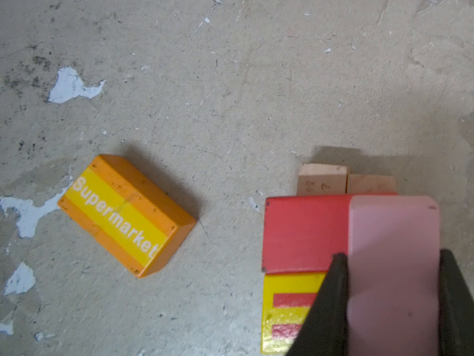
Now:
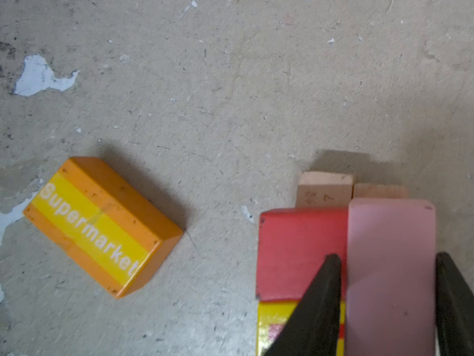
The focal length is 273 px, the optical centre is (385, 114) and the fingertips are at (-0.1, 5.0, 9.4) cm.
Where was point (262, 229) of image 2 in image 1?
[267, 211]
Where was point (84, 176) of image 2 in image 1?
[111, 170]
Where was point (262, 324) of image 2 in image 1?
[267, 294]
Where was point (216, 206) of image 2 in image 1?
[225, 198]
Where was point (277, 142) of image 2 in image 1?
[280, 139]
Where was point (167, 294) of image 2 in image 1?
[181, 277]
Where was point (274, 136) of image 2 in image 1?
[278, 135]
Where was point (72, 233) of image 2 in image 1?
[100, 221]
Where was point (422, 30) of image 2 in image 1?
[408, 40]
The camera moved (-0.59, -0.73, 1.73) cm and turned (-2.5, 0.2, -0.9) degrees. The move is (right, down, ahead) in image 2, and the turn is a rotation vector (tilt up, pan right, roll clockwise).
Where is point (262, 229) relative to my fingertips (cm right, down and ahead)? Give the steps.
In image 1: (267, 211)
Lens distortion: small
Without the rotation = (267, 211) rotated by (2.5, -0.2, 0.9) degrees = (266, 196)
Disparity in y = 196 - 229 = -33 px
Pixels from centre = 196 - 114 = 82 px
Depth = (focal length * move down - pixels from centre * move ahead) / disparity = (273 * (-0.73) - 82 * 1.73) / (-33) = (-199.29 - 141.86) / (-33) = -341.15 / (-33) = 10.3 cm
Right of the camera ≈ -4.7 cm
Down from the camera ≈ 4.0 cm
From the fingertips = (right, down, depth) - fingertips = (-4.7, 4.0, 10.3) - (-0.1, 5.0, 9.4) = (-4.6, -1.0, 0.9) cm
If I closed now, would that point be between the fingertips? maybe
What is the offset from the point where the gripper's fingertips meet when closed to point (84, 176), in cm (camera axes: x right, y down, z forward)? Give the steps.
In image 1: (111, 170)
Lens distortion: small
Without the rotation = (111, 170) rotated by (2.5, -0.2, 0.9) degrees = (110, 154)
Disparity in x = 110 - 84 = 26 px
Pixels from centre = 110 - 385 = -275 px
Depth = (focal length * move right - pixels from centre * move ahead) / disparity = (273 * (-0.59) - (-275) * 1.73) / 26 = (-161.07 - (-475.75)) / 26 = 314.68 / 26 = 12.1 cm
Right of the camera ≈ -13.4 cm
Down from the camera ≈ 2.5 cm
From the fingertips = (right, down, depth) - fingertips = (-13.4, 2.5, 12.1) - (-0.1, 5.0, 9.4) = (-13.3, -2.5, 2.7) cm
If I closed now, would that point be between the fingertips? no
